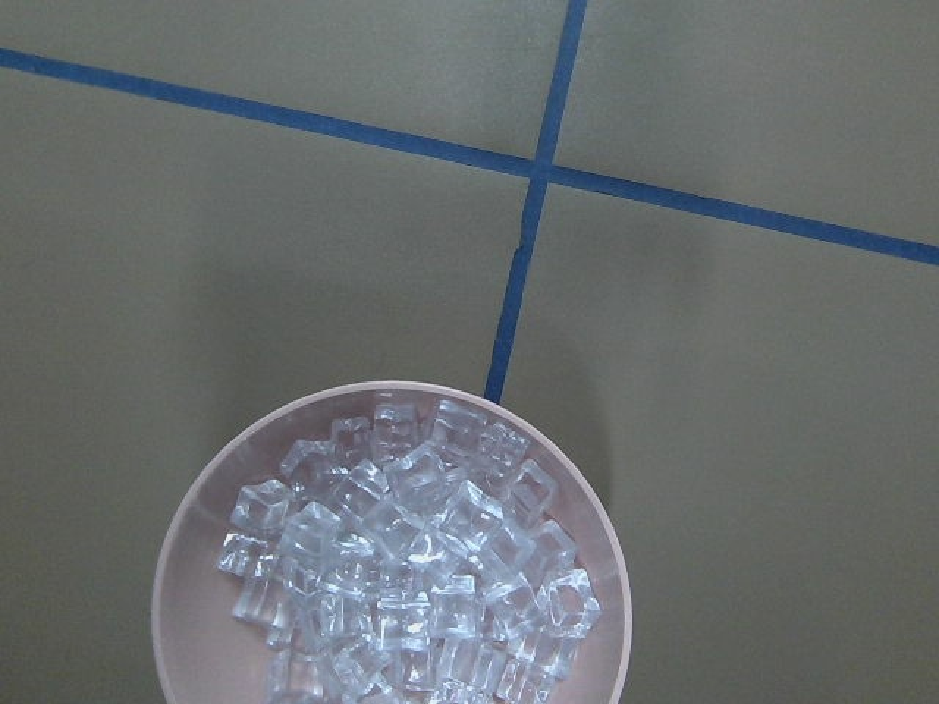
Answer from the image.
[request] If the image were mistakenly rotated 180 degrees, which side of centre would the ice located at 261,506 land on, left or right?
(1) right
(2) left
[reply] (1) right
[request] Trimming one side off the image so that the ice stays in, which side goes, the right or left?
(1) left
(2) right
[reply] (2) right
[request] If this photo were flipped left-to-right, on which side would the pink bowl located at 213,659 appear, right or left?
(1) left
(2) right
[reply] (2) right
